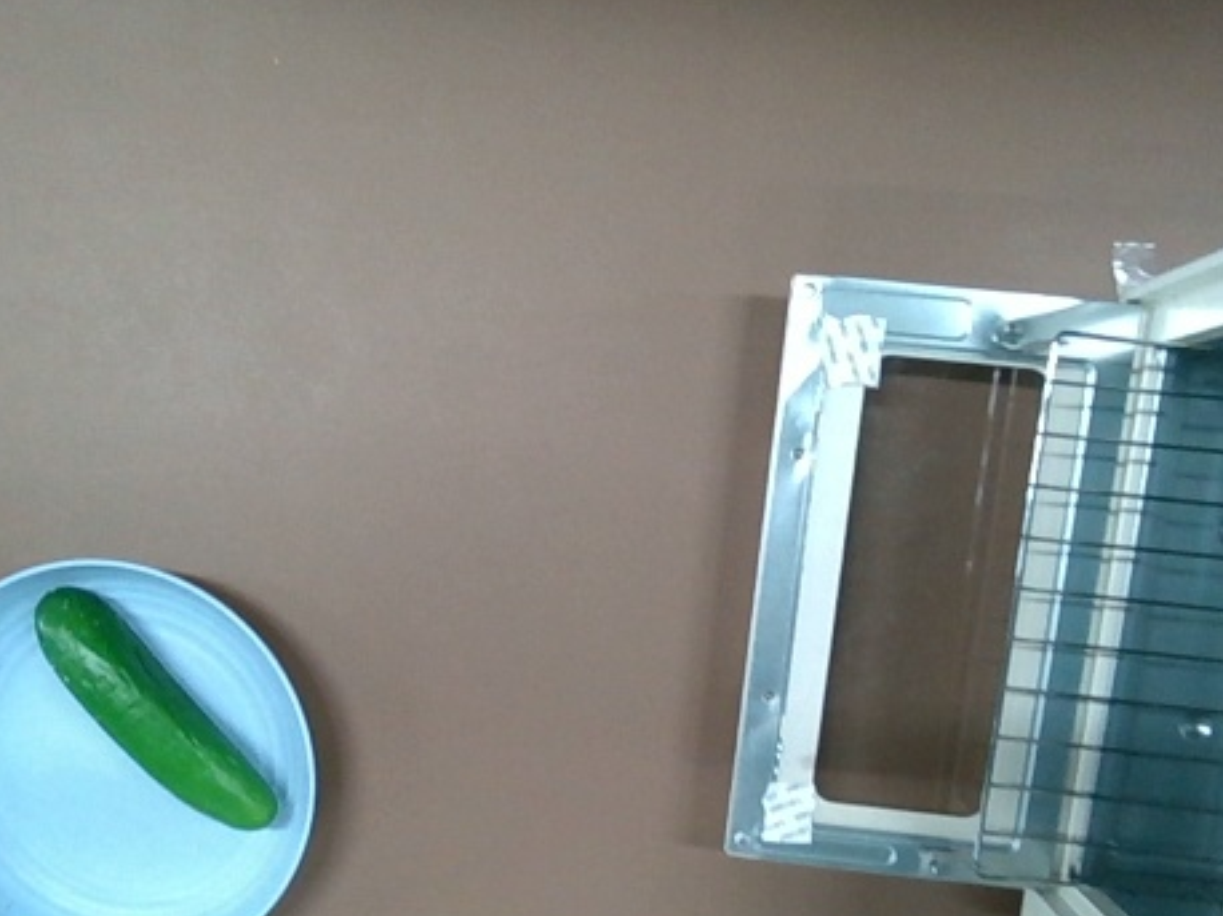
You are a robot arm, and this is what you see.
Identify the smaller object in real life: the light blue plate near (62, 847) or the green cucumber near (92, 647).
green cucumber
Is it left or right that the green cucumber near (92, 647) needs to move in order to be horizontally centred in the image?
right
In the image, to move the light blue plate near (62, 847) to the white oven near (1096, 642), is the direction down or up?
up
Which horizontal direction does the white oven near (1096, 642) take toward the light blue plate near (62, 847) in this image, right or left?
left
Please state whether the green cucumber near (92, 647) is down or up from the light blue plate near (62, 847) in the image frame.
up
